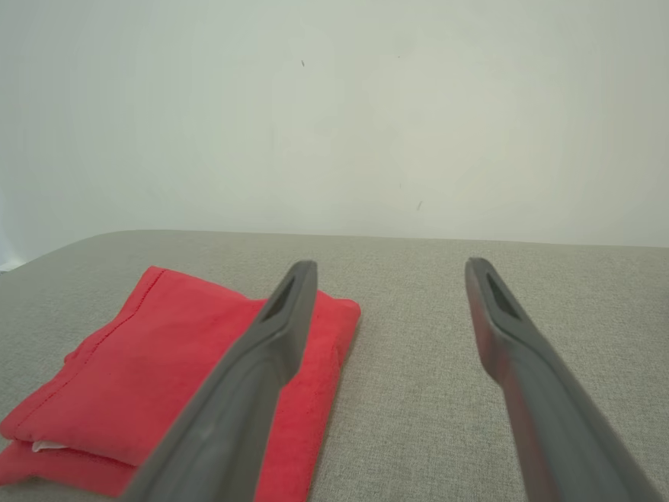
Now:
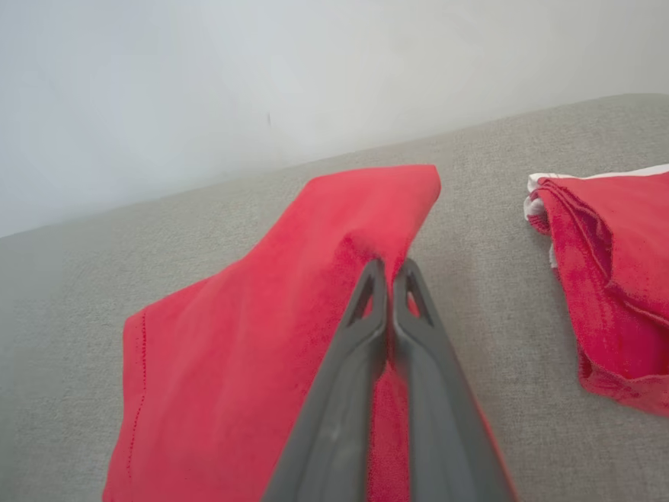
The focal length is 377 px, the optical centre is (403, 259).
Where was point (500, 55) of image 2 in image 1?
[627, 201]
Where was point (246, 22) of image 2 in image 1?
[449, 133]
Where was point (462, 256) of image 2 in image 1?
[632, 312]
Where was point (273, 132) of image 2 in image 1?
[430, 211]
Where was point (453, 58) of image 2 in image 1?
[591, 194]
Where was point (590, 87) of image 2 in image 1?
out of view
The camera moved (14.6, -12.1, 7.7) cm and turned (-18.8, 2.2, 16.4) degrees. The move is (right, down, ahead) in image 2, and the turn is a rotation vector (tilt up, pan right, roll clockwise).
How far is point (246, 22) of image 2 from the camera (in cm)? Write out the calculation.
Same point in image 1: (449, 133)
Lens distortion: small
Corrected for the turn = (449, 133) rotated by (18.8, -2.2, -16.4) degrees = (377, -34)
Shift in x = 377 − 246 = 131 px
Pixels from centre = 377 − 403 = -26 px
Depth = (focal length × move right − pixels from centre × move ahead) ÷ shift = (377 × 14.6 − (-26) × 7.7) ÷ 131 = (5504.2 − (-200.2)) ÷ 131 = 5704.4 ÷ 131 = 43.5 cm
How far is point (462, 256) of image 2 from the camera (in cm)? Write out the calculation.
Same point in image 1: (632, 312)
Lens distortion: small
Corrected for the turn = (632, 312) rotated by (18.8, -2.2, -16.4) degrees = (608, 123)
Shift in x = 608 − 462 = 146 px
Pixels from centre = 608 − 403 = 205 px
Depth = (focal length × move right − pixels from centre × move ahead) ÷ shift = (377 × 14.6 − 205 × 7.7) ÷ 146 = (5504.2 − 1578.5) ÷ 146 = 3925.7 ÷ 146 = 26.9 cm
